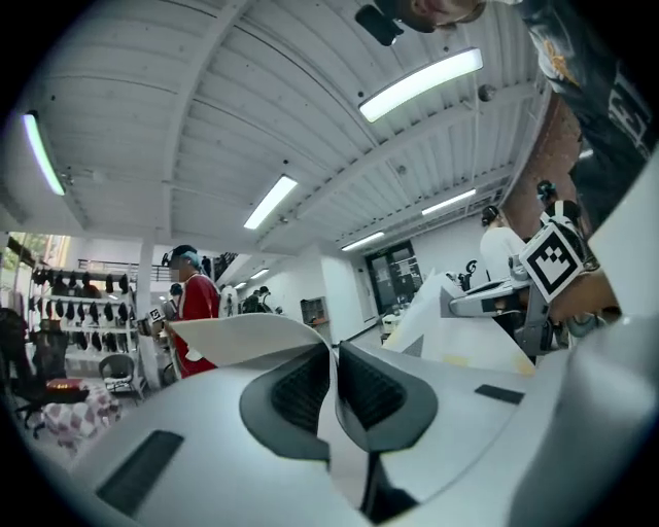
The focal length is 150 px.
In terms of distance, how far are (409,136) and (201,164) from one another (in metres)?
2.476

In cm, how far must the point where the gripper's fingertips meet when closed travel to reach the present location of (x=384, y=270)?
500.0

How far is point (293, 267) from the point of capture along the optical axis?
14.974ft

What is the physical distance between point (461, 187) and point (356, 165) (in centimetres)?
247.4

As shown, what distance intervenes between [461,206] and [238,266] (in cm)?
655.1

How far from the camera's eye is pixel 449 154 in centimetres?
178.9

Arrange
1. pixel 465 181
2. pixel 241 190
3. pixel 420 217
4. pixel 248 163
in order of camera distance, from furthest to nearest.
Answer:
pixel 420 217
pixel 465 181
pixel 241 190
pixel 248 163

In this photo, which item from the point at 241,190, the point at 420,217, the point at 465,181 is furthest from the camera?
the point at 420,217

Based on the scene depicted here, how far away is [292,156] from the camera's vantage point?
5.413 feet

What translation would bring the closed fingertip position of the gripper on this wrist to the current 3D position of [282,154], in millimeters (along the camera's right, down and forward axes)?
(-590, -1380, 1481)

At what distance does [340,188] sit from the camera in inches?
83.69

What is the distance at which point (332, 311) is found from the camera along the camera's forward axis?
144.72 inches

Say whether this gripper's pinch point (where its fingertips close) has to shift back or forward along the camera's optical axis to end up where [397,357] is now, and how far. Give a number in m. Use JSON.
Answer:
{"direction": "back", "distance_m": 0.026}

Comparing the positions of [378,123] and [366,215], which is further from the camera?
[366,215]

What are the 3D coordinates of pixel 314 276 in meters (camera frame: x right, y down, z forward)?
(-0.437, 0.285, 4.034)

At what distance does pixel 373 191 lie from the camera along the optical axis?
103.21 inches

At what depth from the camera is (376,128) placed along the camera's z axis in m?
1.411

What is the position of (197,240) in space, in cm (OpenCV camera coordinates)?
(-278.1, -52.4, 262.7)

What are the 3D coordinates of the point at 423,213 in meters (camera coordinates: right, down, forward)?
(1.901, -1.073, 2.851)

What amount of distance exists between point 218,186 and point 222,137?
79.4 centimetres

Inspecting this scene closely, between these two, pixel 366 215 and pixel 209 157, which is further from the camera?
pixel 366 215

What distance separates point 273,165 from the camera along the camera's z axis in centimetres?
169.9

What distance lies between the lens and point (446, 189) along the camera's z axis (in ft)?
8.874

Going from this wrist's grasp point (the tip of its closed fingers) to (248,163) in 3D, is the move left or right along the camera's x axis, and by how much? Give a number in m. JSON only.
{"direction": "left", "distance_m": 1.013}

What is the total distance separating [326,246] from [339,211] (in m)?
1.353

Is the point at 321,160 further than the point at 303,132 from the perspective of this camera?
Yes

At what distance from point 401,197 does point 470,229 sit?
2.493 m
